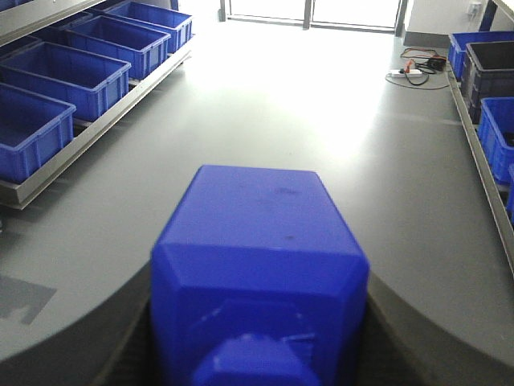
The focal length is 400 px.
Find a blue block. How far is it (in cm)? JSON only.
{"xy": [261, 267], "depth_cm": 8.3}
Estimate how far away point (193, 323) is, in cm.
7.9
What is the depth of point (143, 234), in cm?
155.0
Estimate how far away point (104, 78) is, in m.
2.015
